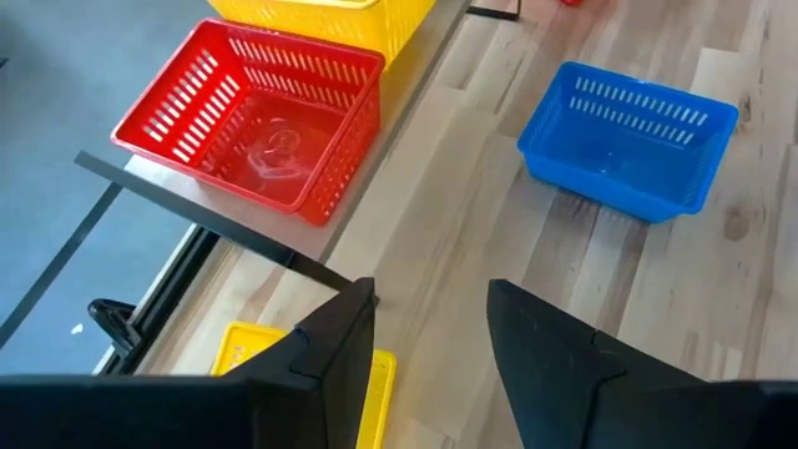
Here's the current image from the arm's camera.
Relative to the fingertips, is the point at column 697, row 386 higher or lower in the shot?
In the shot, the point at column 697, row 386 appears lower than the fingertips.
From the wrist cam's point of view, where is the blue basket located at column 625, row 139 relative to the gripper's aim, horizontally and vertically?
For a straight-on approach to the blue basket located at column 625, row 139, shift the end effector 8.6 inches to the right and 0.0 inches up.
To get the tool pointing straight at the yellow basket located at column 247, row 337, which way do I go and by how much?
Relative to where the gripper currently aims, the yellow basket located at column 247, row 337 lies 5.9 inches to the left and 6.3 inches down.
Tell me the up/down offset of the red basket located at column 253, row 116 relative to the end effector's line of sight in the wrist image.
Seen from the wrist camera, the red basket located at column 253, row 116 sits off the gripper axis vertically, at 1.2 inches up.
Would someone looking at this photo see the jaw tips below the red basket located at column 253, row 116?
Yes.
